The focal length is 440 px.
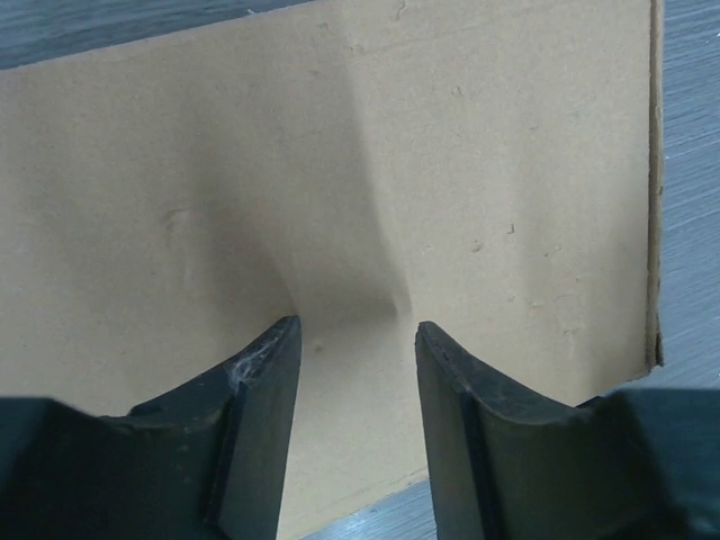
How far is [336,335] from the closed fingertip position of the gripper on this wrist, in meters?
0.016

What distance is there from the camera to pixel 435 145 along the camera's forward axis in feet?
0.510

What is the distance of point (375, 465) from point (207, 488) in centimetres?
13.5

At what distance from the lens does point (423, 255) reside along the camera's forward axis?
0.165m

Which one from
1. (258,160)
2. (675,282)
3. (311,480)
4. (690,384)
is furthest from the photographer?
(690,384)

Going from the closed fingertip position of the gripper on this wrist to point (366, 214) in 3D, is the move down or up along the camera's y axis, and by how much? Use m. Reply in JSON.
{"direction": "up", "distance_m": 0.037}

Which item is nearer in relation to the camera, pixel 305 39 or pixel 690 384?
pixel 305 39

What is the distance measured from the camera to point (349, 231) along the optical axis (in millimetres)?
153

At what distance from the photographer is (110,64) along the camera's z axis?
0.122 meters

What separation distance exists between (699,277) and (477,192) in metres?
0.225

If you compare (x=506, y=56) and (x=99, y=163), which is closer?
(x=99, y=163)

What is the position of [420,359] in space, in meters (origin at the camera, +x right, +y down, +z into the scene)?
(0.018, 0.026, 0.133)

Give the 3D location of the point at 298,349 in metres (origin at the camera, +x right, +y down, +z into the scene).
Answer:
(-0.020, 0.025, 0.145)

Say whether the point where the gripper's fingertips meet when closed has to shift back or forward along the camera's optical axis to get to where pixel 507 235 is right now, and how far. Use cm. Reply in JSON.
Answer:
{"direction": "forward", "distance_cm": 2.5}

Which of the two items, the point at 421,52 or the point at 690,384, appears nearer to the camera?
the point at 421,52

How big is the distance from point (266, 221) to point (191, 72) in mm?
48

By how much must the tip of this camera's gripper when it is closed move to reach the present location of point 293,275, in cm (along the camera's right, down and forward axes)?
(-2.1, -1.6, 0.1)

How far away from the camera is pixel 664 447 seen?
33 mm

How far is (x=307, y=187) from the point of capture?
14.4 cm

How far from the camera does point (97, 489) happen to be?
42 millimetres

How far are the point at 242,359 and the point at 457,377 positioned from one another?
4.9cm

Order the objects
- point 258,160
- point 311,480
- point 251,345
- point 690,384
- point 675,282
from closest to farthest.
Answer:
point 251,345 < point 258,160 < point 311,480 < point 675,282 < point 690,384

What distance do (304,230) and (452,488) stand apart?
0.091 metres

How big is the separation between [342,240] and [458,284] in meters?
0.051

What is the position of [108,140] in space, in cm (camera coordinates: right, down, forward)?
(-7.3, -3.8, 12.6)

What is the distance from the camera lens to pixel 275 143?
138 millimetres

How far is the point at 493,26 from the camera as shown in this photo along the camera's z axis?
0.499 feet
